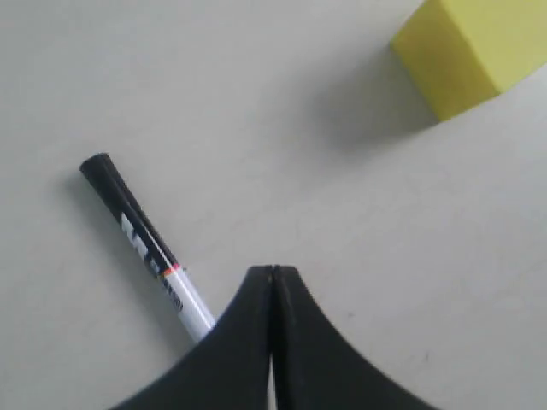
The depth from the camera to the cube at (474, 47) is 206mm.
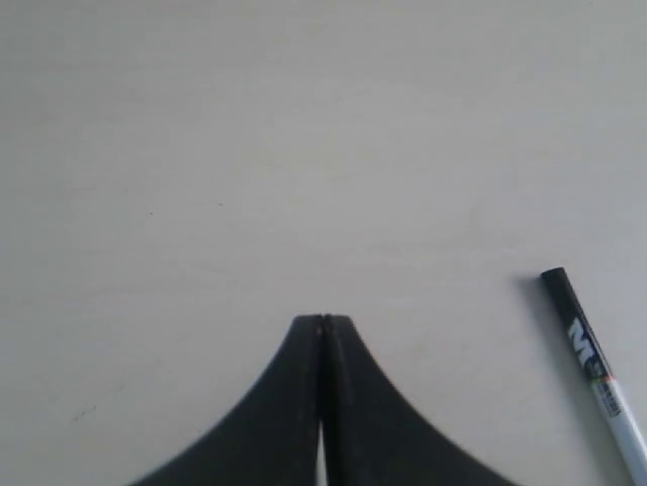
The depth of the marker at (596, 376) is 311mm.
